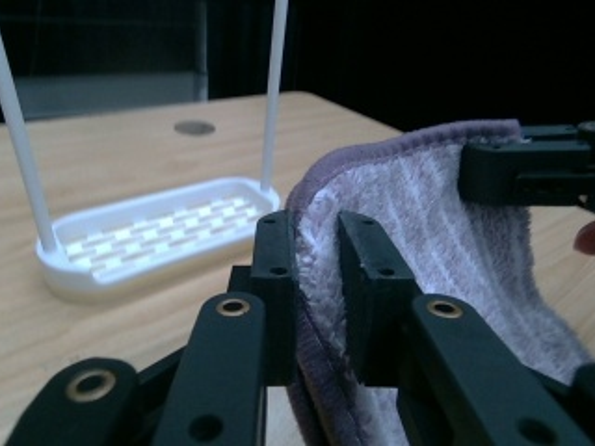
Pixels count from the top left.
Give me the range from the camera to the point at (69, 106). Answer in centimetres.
151.7 centimetres

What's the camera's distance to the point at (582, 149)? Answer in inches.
5.9 inches

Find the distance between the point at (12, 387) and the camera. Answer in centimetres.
18.1 centimetres

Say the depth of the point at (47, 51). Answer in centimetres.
154.2 centimetres

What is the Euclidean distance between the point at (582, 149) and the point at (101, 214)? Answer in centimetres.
26.5 centimetres

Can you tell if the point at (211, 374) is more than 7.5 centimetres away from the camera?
no

